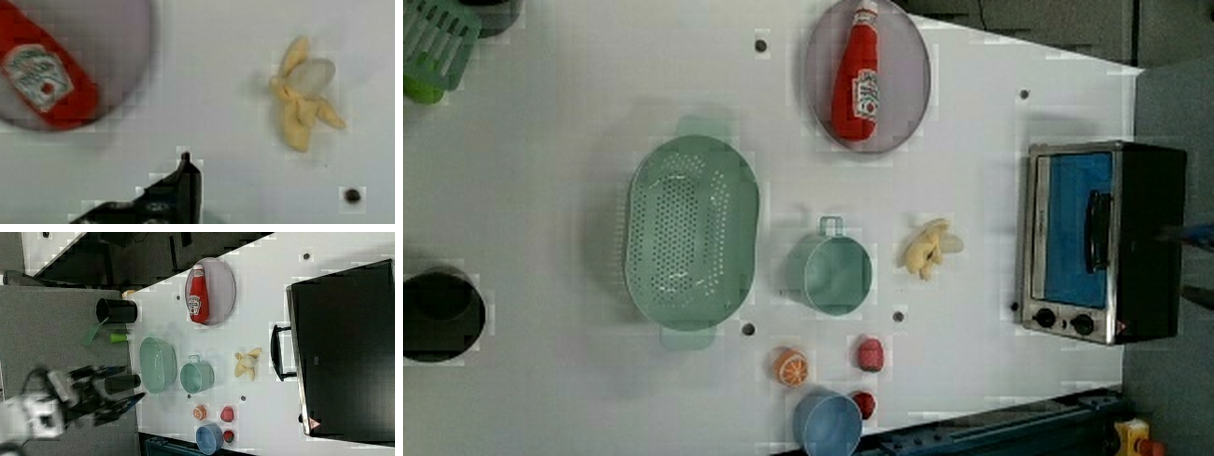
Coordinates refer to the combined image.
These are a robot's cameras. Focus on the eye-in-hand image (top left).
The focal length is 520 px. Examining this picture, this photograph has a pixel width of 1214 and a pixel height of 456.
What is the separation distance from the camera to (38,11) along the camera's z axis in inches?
21.10

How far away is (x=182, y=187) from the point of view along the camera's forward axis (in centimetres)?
13.8

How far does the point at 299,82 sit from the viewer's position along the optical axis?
54.3 centimetres

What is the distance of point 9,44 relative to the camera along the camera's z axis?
51.3cm

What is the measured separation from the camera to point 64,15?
0.538 metres

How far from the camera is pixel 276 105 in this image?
21.62 inches

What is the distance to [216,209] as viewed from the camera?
0.553m

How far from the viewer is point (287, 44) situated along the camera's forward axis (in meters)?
0.548

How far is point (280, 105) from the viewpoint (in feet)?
1.801
